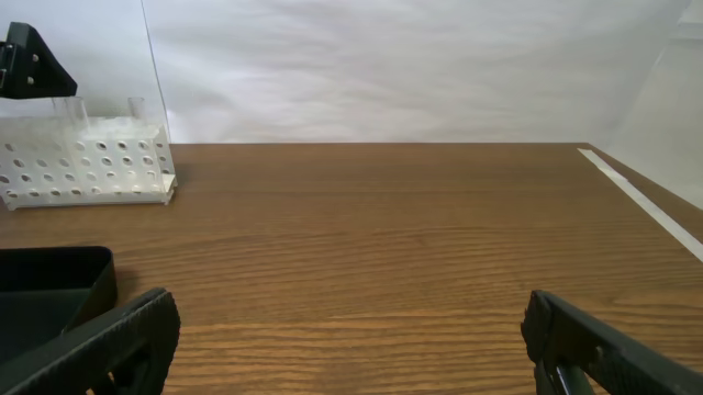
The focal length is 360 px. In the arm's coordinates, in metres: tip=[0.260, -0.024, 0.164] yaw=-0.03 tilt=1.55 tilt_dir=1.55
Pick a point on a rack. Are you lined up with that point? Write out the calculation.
Rack: pixel (89, 162)
Going straight down, the gripper lands: below the picture
Gap right in the picture ≈ -0.297 m
Gap up in the picture ≈ 0.293 m
Picture right, in the arm's axes = (cos(yaw), sin(yaw)) = (cos(-0.03), sin(-0.03)) = (1.000, -0.030)
Picture up, in the arm's axes = (-sin(yaw), cos(yaw)) = (0.030, 1.000)
Move = gap right × picture right + gap up × picture up = -0.297 × (1.000, -0.030) + 0.293 × (0.030, 1.000) = (-0.288, 0.302) m
Target = tip + move = (0.260, -0.024) + (-0.288, 0.302) = (-0.028, 0.278) m
Length of the move = √((-0.288)² + 0.302²) = 0.417 m
Lined up (within 0.02 m)? 0.417 ≥ 0.02, so no
